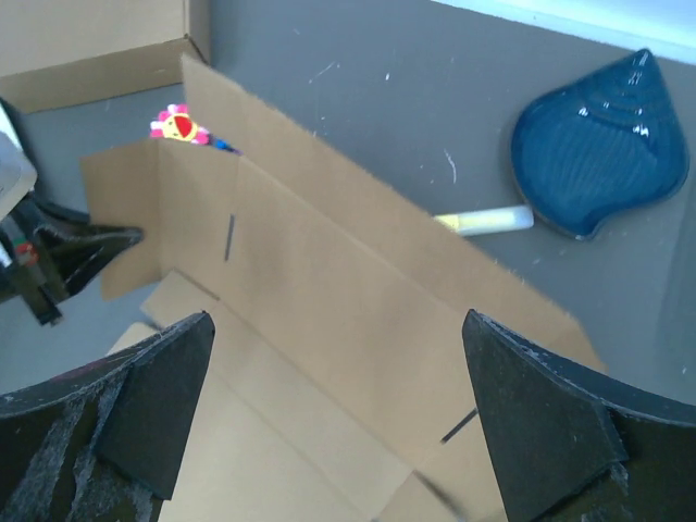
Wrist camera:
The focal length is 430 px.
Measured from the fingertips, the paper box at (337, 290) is 19 cm away.
